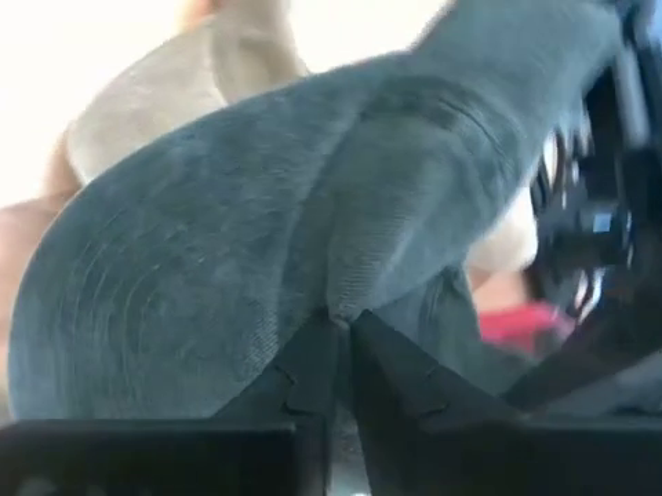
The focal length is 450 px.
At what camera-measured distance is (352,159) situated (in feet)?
0.382

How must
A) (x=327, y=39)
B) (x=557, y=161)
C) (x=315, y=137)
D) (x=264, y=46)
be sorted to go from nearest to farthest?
(x=315, y=137)
(x=264, y=46)
(x=327, y=39)
(x=557, y=161)

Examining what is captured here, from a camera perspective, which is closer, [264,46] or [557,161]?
[264,46]

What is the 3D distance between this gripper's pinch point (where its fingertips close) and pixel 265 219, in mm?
34

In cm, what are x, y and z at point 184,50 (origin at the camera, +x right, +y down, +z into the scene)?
(-7.2, -9.7, 21.5)

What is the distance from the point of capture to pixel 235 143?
0.121 m

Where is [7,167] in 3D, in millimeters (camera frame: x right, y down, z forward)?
(-134, -33, 176)

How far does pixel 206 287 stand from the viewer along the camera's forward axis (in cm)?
11.2

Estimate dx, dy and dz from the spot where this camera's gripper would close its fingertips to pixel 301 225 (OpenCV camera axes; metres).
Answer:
(-0.011, -0.025, 0.002)

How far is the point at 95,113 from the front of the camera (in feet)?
0.618

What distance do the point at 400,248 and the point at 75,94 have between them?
17.8 cm

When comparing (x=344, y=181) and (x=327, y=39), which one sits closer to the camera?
(x=344, y=181)

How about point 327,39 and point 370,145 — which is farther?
point 327,39

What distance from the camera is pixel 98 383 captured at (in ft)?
0.374

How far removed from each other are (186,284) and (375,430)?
5.9cm

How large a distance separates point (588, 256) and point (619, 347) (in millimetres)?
396

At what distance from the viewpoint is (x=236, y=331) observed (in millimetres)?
110

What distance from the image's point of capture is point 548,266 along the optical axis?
20.81 inches

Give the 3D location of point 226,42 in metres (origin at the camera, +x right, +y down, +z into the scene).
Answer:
(-0.051, -0.101, 0.216)

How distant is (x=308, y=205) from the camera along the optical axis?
113 mm

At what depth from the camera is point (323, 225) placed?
0.109 meters

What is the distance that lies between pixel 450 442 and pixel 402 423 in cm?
1.5

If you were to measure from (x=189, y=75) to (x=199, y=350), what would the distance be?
0.145m

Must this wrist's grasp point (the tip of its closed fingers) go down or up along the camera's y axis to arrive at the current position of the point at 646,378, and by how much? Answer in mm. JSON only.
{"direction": "down", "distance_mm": 22}

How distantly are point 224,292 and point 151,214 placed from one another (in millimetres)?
29

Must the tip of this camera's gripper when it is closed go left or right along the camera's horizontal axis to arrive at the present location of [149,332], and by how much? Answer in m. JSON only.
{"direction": "left", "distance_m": 0.050}

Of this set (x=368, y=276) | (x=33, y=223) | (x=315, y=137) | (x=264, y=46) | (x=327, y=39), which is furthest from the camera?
(x=327, y=39)
